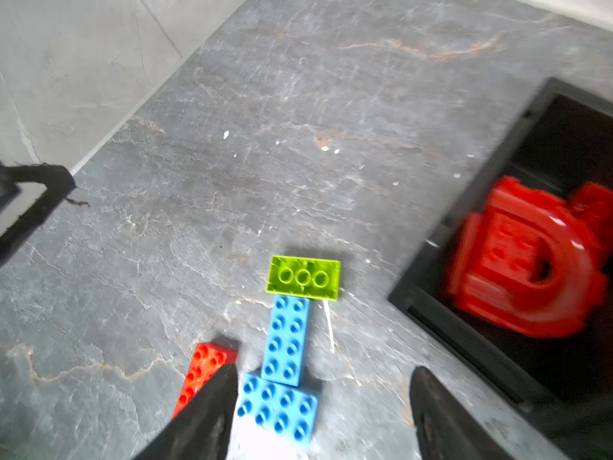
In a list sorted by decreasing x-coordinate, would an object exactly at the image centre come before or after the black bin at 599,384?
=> after
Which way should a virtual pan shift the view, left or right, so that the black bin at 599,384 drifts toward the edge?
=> left
